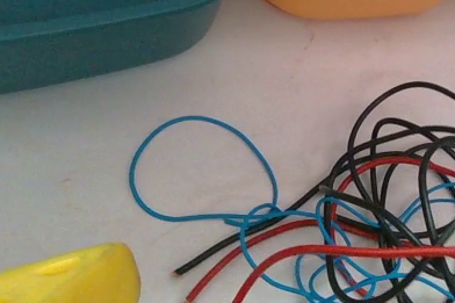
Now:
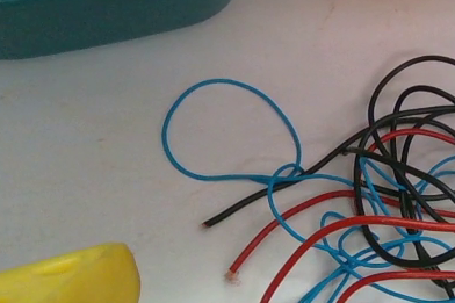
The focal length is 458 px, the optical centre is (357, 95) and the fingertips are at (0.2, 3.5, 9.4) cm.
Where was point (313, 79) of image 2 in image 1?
[291, 113]
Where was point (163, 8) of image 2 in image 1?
[132, 46]
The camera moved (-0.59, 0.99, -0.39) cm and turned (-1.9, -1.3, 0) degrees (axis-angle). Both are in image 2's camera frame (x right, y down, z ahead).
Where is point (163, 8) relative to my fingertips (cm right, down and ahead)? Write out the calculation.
In image 1: (132, 46)
Lens distortion: small
Without the rotation = (132, 46) rotated by (1.9, 1.3, 0) degrees = (144, 31)
Shift in y = 31 - 8 = 23 px
Pixels from centre = 31 - 95 = -64 px
Depth = (focal length · move down - pixels from centre · move ahead) / shift = (458 · 0.99 - (-64) · (-0.39)) / 23 = (453.42 - 24.96) / 23 = 428.46 / 23 = 18.6 cm
Right of the camera = (x - centre x) · depth / focal length = (163 - 357) · 18.6 / 458 = -7.9 cm
Down from the camera = (y - centre y) · depth / focal length = (8 - 95) · 18.6 / 458 = -3.5 cm
Offset = (right, down, depth) - fingertips = (-7.9, -3.5, 18.6) - (0.2, 3.5, 9.4) = (-8.1, -7.0, 9.2) cm
Between the fingers? no
